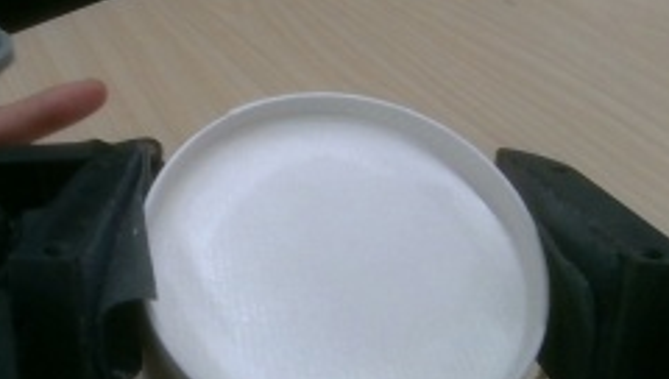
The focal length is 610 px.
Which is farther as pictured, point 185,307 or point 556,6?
point 556,6

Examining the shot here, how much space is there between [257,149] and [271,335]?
2.8cm

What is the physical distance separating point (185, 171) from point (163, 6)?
0.377 metres

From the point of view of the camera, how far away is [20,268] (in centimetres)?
6.4

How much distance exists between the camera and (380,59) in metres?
0.382

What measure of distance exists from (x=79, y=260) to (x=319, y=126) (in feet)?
0.137

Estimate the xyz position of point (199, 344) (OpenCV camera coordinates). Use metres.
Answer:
(-0.016, 0.019, 0.073)

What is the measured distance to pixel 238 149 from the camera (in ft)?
0.293

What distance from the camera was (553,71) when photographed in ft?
1.224

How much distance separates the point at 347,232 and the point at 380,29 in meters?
0.338

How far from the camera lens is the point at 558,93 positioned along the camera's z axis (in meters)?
0.360

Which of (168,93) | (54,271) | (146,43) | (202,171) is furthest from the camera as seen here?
(146,43)

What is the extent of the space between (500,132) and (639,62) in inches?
4.22

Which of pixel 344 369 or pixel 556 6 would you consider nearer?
pixel 344 369

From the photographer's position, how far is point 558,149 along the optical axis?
0.332 metres

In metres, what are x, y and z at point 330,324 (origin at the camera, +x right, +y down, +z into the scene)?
(-0.001, 0.017, 0.078)

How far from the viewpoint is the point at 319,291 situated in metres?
0.080

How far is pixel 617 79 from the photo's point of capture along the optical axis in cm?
36.7

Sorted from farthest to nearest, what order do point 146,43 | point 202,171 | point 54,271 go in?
point 146,43
point 202,171
point 54,271

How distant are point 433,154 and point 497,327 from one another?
0.026 metres

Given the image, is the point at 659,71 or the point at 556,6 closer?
the point at 659,71

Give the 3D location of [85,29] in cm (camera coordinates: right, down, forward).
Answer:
(-17.7, -11.3, 40.6)

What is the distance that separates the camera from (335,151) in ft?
0.298
